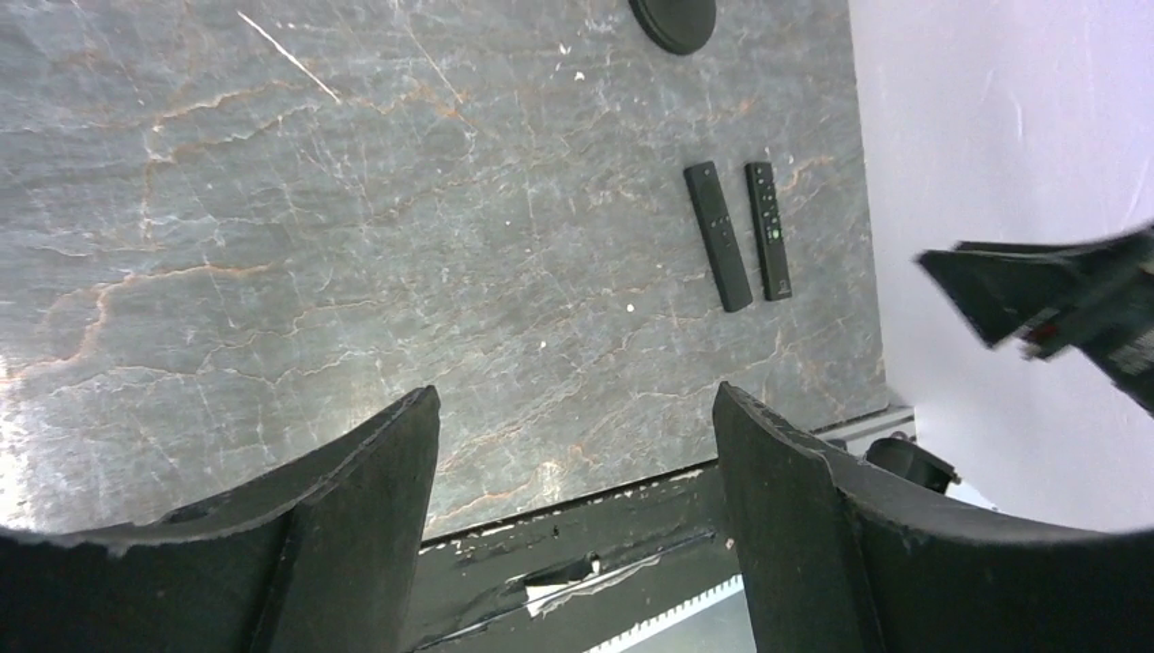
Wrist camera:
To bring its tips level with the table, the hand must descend 26 centimeters.
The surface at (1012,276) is 26 centimeters above the table.
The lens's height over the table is 38 centimeters.
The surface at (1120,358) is 30 centimeters above the table.
